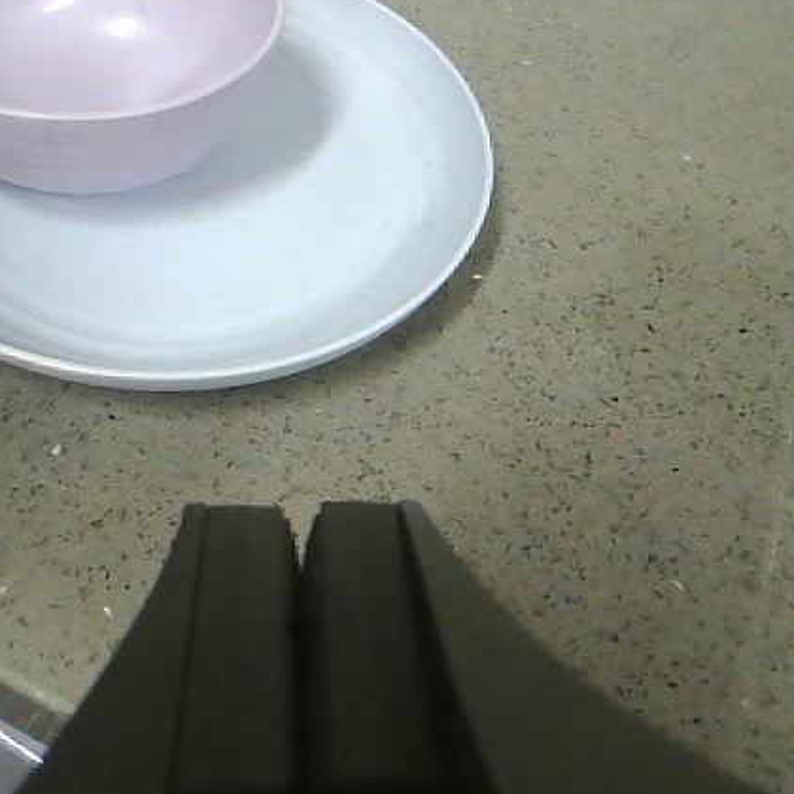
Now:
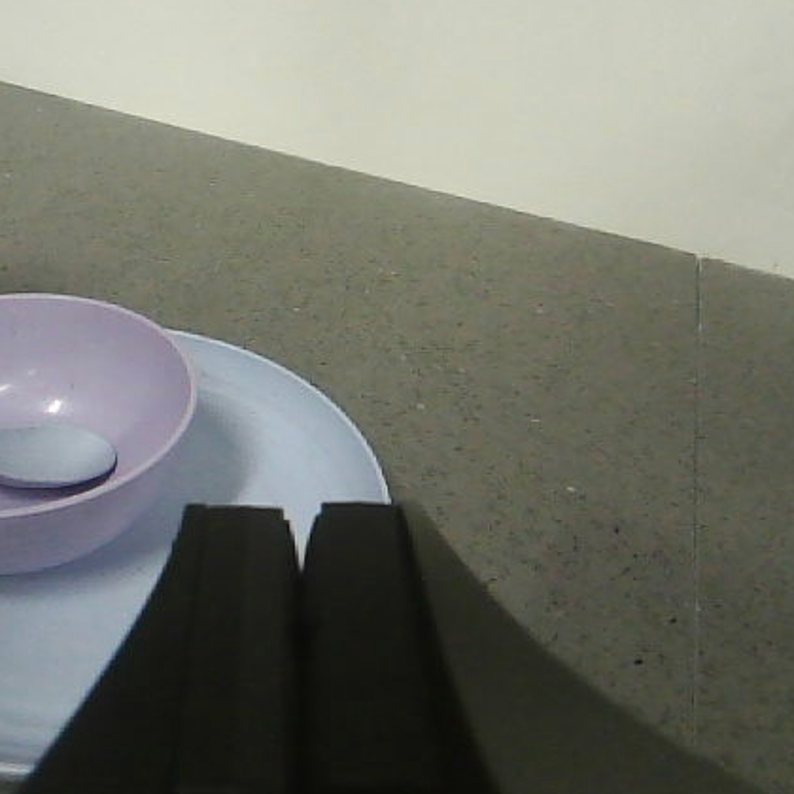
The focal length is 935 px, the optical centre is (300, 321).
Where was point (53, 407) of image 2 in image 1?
[119, 28]
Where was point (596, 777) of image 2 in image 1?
on the gripper
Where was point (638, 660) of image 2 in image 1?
[741, 329]
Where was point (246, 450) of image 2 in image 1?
[331, 93]
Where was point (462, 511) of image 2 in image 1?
[564, 172]
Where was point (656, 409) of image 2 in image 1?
[793, 80]
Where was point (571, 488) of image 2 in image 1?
[688, 157]
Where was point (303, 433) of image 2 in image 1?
[395, 77]
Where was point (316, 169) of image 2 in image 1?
out of view
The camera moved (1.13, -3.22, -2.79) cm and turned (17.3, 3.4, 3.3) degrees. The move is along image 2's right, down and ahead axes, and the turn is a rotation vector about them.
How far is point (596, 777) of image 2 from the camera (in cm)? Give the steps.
In image 1: it moves with the camera, so can't triangulate
Depth by eye ≈ 6.4 cm
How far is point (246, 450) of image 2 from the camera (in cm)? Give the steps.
In image 1: (331, 93)
Lens distortion: small
With the camera's turn undone = (331, 93) rotated by (-17.3, -3.4, -3.3) degrees = (270, 380)
Disparity in y = 380 - 450 = -70 px
Pixels from centre = 380 - 321 = 59 px
Depth = (focal length · move down - pixels from centre · move ahead) / disparity = (935 · (-3.22) - 59 · (-2.79)) / (-70) = (-3010.7 - (-164.61)) / (-70) = -2846.09 / (-70) = 40.7 cm
